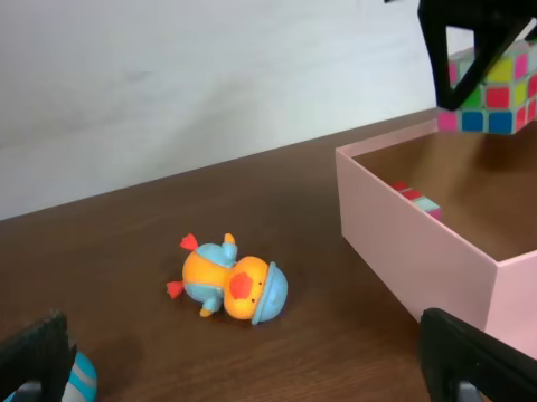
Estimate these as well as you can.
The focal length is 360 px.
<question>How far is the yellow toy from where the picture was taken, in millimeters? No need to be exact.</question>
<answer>Depth: 291 mm.</answer>
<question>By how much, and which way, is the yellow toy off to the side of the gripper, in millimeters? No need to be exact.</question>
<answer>Around 4 mm left.</answer>
